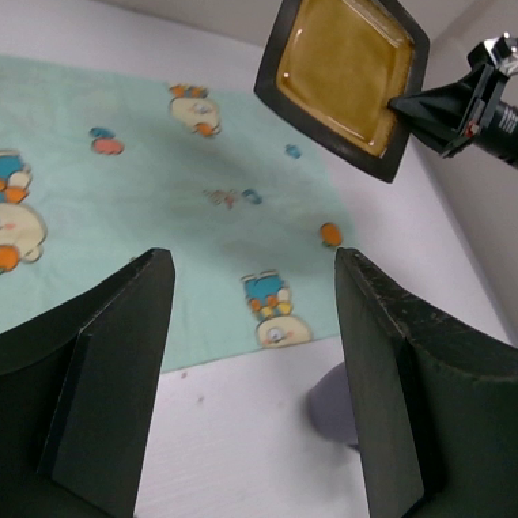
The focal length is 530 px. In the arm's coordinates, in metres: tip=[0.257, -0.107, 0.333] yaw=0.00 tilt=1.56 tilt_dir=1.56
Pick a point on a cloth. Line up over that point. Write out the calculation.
Cloth: pixel (0, 181)
Where the gripper would land: (8, 469)
Offset right in the image ≈ -0.073 m
Offset up in the image ≈ 0.228 m
Image right, in the arm's axes = (cos(yaw), sin(yaw)) = (cos(0.00), sin(0.00)) = (1.000, 0.000)
Image up, in the arm's axes = (-sin(yaw), cos(yaw)) = (0.000, 1.000)
Move = offset right × image right + offset up × image up = -0.073 × (1.000, 0.000) + 0.228 × (0.000, 1.000) = (-0.073, 0.228) m
New position = tip + move = (0.257, -0.107) + (-0.073, 0.228) = (0.184, 0.121) m
Length of the move = √((-0.073)² + 0.228²) = 0.239 m
Lined up already (within 0.02 m)? 0.239 ≥ 0.02, so no
